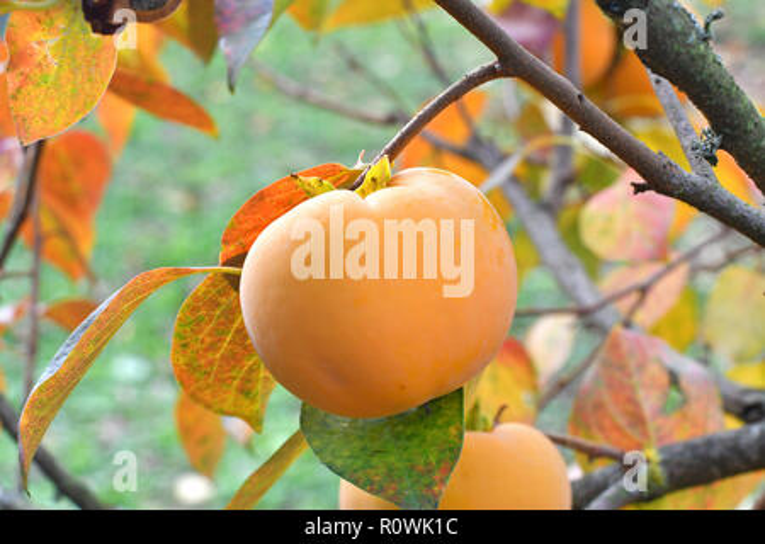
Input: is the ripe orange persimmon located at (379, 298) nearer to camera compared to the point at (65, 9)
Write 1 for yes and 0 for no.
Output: 1
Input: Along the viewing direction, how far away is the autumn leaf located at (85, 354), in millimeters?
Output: Approximately 400 mm
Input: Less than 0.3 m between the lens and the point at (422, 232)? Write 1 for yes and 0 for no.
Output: 0
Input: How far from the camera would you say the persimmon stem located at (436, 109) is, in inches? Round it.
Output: Approximately 16 in
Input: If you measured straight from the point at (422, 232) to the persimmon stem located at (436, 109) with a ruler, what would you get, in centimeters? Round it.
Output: Approximately 4 cm
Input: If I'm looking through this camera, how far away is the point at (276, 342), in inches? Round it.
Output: Approximately 15 in
